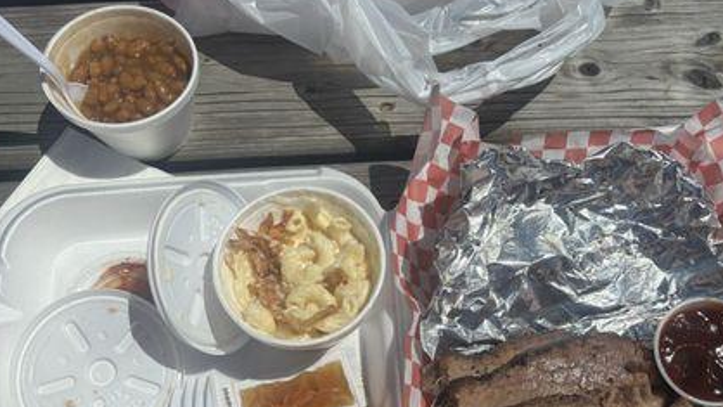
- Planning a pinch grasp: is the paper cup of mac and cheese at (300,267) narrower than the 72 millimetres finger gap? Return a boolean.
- False
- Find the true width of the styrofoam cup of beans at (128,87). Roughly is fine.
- 92 millimetres.
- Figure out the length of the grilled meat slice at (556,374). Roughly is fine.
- 114 millimetres.
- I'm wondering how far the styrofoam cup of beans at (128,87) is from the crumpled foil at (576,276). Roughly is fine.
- 277 millimetres.
